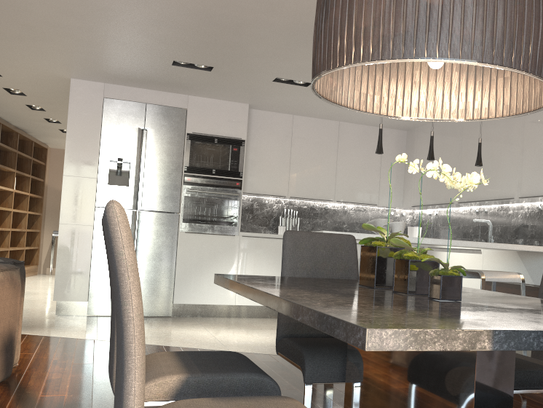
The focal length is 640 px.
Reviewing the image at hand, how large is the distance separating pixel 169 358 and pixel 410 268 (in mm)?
871

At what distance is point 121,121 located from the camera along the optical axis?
23.9 ft

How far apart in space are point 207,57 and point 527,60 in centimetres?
444

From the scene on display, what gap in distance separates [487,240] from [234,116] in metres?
3.23

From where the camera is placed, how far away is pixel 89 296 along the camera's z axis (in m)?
7.15

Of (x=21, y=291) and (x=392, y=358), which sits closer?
(x=392, y=358)

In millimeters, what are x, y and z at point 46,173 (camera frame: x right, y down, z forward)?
(-4341, -577, 13281)

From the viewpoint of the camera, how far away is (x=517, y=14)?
169 centimetres

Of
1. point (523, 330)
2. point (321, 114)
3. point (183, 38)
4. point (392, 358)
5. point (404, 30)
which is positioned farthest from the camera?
point (321, 114)

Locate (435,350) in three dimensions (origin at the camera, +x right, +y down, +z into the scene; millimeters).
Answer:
(299, 268, 1139)

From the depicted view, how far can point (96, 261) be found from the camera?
7177 millimetres

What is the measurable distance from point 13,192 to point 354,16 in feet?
33.9

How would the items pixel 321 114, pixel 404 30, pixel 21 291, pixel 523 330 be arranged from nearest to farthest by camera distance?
pixel 523 330
pixel 404 30
pixel 21 291
pixel 321 114

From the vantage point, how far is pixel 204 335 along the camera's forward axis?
6.06 metres

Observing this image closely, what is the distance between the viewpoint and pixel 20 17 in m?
5.29

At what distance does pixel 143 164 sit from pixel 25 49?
1706mm

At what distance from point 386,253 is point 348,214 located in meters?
6.32

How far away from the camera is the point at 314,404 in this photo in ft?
11.8

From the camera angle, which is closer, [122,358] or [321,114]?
[122,358]

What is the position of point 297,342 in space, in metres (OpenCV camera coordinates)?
(0.11, 0.58, 2.69)

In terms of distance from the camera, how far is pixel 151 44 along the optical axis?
5.65 meters

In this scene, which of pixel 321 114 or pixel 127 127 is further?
pixel 321 114

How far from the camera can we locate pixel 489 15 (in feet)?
5.49
